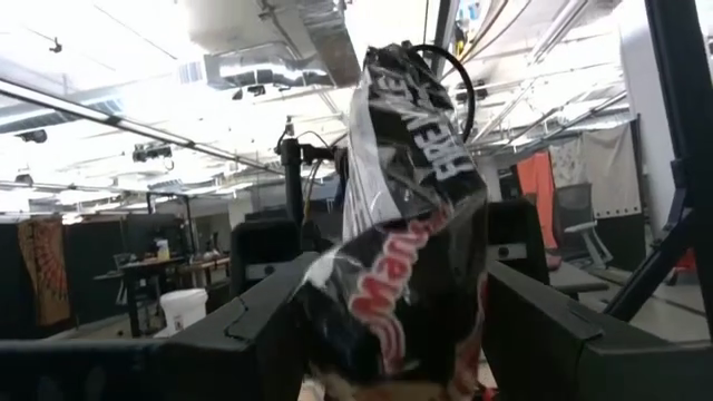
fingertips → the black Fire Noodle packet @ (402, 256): 3.8cm.
